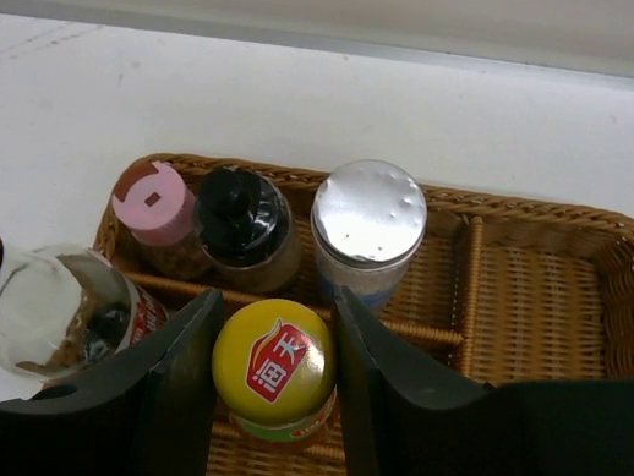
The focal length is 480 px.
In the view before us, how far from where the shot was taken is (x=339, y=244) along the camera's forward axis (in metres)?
0.241

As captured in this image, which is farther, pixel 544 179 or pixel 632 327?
pixel 544 179

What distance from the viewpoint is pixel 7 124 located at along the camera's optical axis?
0.461 meters

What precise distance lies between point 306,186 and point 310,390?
0.858 ft

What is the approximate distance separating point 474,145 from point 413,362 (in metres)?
0.383

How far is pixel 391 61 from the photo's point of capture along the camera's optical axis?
0.472 meters

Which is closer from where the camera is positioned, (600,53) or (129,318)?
(129,318)

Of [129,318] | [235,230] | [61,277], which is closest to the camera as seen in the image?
[61,277]

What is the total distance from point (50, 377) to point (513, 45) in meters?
0.477

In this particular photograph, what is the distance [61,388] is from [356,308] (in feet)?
0.228

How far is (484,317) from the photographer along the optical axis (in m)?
0.372

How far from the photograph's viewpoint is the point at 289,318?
0.112 m

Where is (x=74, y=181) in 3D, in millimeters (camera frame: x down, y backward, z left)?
(-52, -435, 226)

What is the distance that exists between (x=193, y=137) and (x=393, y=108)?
189 millimetres

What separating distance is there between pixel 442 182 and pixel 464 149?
0.040m

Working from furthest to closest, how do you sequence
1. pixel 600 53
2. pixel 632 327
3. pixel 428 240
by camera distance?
pixel 600 53 > pixel 428 240 > pixel 632 327

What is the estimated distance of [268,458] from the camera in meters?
0.336

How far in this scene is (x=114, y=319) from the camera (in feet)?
0.710

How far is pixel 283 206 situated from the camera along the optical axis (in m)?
0.294

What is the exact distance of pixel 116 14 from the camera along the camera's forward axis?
0.517 meters

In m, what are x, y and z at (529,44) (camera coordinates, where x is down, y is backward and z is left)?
(-0.186, -0.468, -0.204)

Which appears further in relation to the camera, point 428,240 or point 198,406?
point 428,240

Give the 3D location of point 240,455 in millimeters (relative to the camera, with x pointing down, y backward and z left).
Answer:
(154, -337, 54)
